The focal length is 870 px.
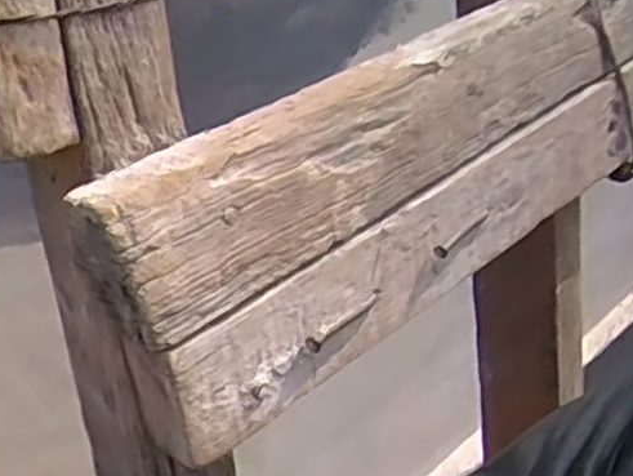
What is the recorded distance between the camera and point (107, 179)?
297mm

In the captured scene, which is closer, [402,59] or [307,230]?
[307,230]

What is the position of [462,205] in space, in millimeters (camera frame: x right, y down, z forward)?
(66, -15, 402)

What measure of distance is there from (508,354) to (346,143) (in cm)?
28.5

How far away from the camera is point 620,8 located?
47.6cm

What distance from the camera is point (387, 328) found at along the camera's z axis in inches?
15.00

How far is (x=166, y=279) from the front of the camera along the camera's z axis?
0.290 meters

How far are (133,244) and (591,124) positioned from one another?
0.931 ft

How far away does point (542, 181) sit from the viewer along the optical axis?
450 millimetres

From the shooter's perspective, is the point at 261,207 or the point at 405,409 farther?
the point at 405,409

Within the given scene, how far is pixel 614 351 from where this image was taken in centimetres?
136.2

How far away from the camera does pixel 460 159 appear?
39.7cm

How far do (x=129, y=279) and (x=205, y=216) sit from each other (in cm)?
3.5

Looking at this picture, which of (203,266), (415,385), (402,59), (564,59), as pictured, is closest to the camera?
(203,266)

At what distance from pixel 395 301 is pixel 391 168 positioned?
2.33 inches

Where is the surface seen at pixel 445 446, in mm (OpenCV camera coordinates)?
(157, 254, 1059)

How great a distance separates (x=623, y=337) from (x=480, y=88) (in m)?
1.093

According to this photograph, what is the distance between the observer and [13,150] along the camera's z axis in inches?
11.20

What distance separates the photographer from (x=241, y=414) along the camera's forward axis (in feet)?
1.079

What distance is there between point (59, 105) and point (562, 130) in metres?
0.265

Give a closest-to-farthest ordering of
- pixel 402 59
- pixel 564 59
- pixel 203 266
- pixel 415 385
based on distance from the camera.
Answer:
pixel 203 266 → pixel 402 59 → pixel 564 59 → pixel 415 385

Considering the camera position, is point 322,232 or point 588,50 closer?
point 322,232

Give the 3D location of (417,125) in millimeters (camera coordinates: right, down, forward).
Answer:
(42, -47, 368)
